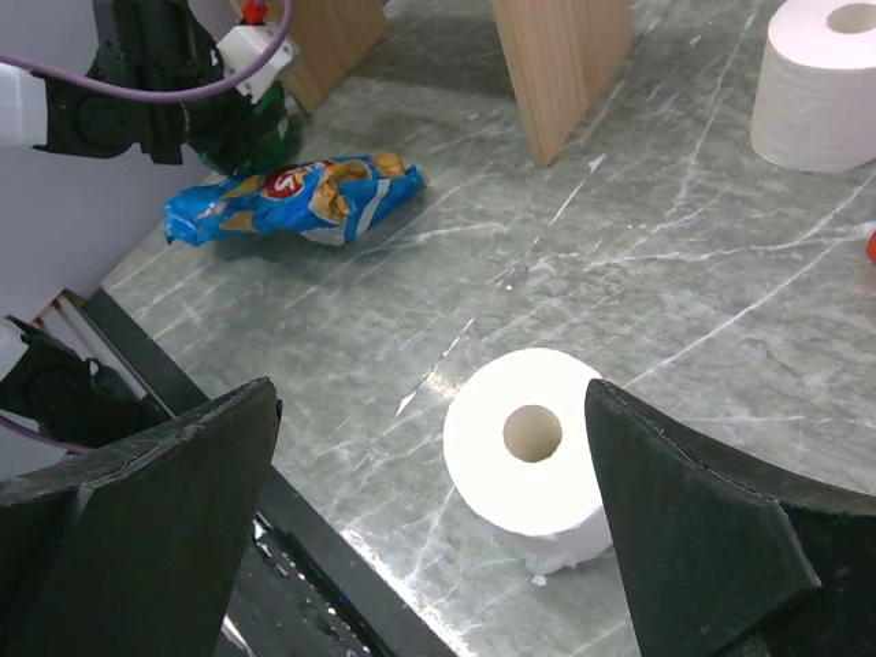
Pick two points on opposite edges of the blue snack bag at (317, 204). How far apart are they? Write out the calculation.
True size ≈ 29.6 cm
Edge pixels: (164, 229), (420, 188)
Size in the image = √((420 − 164)² + (229 − 188)²) = 259 px
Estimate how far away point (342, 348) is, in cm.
52.2
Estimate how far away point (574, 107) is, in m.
0.556
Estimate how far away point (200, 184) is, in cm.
79.8
